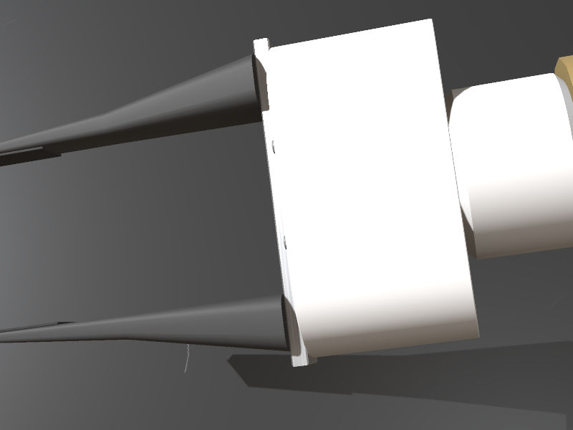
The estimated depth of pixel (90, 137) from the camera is 13.7 inches.
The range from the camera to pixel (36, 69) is 20.5 inches.
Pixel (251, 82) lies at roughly 13.0 inches from the camera.
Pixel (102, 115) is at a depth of 13.6 inches.
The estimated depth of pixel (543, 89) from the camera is 11.9 inches.
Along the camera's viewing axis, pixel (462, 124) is 11.8 inches out.
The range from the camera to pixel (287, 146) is 12.4 inches.
